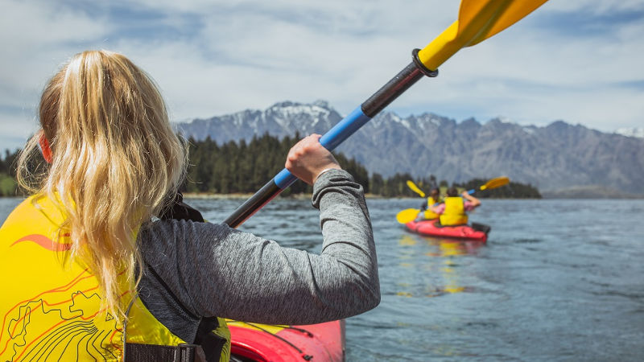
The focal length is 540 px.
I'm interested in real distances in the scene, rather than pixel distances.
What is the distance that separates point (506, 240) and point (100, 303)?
1920cm

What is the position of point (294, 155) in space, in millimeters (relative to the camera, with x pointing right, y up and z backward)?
(-74, 67, -1442)

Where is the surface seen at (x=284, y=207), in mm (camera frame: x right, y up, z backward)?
(-2964, -2071, -42938)

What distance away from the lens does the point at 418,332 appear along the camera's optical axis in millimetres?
6879

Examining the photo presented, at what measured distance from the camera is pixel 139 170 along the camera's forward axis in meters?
1.22

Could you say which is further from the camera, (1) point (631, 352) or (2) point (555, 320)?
(2) point (555, 320)

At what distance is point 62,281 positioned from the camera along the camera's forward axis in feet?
4.11

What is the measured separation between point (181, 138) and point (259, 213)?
31.6 m

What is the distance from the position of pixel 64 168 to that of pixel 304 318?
0.65 m

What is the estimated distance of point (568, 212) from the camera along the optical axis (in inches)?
2034

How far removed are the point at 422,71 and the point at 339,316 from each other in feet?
2.71

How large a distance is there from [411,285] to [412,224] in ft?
34.8

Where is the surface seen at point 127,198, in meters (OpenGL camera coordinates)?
(-0.43, -0.04, -1.19)

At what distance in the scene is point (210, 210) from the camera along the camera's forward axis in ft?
118

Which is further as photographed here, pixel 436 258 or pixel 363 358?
pixel 436 258

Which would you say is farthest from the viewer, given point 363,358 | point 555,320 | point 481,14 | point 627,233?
point 627,233

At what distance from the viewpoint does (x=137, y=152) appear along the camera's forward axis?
4.01 feet

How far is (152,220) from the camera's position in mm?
1286

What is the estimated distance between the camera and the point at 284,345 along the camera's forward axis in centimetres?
350

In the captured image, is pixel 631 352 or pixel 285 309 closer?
pixel 285 309

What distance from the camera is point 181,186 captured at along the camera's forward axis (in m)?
1.47

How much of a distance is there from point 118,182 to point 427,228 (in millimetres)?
17796

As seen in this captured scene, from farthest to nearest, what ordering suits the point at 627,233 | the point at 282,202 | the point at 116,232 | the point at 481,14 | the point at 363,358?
the point at 282,202 > the point at 627,233 > the point at 363,358 > the point at 481,14 > the point at 116,232
